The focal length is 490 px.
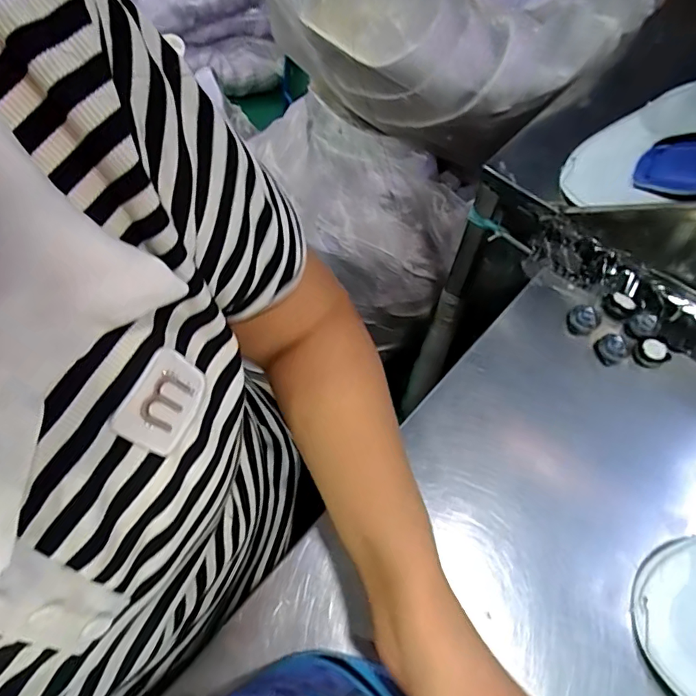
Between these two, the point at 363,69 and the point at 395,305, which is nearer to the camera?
the point at 363,69

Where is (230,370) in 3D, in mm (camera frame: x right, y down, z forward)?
(-58, 11, 242)

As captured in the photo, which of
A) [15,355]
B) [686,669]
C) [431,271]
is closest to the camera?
[15,355]

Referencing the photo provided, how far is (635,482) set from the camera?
0.41 metres

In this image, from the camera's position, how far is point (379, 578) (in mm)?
275

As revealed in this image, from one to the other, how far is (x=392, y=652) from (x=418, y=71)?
0.56 m

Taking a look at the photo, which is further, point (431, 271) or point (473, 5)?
point (431, 271)

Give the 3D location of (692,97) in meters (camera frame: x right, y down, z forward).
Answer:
(0.357, -0.259, 0.506)

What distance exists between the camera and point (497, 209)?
0.59m

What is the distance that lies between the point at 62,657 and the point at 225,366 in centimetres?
13.8

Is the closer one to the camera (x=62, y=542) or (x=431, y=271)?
(x=62, y=542)

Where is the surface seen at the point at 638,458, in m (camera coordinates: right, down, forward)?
(0.250, 0.095, 0.421)

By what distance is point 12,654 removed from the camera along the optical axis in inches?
7.45

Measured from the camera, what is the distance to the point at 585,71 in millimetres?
685

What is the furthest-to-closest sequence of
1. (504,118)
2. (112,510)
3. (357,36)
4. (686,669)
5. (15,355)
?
(504,118), (357,36), (686,669), (112,510), (15,355)

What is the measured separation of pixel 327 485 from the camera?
32.6 cm

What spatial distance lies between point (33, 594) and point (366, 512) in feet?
0.56

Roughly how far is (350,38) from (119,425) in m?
0.55

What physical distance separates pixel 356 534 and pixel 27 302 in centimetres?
21.6

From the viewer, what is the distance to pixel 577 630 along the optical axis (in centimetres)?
35.7

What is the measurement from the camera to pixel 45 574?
18.0 cm

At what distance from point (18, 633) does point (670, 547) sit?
0.42 meters

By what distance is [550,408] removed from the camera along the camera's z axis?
44.0 centimetres
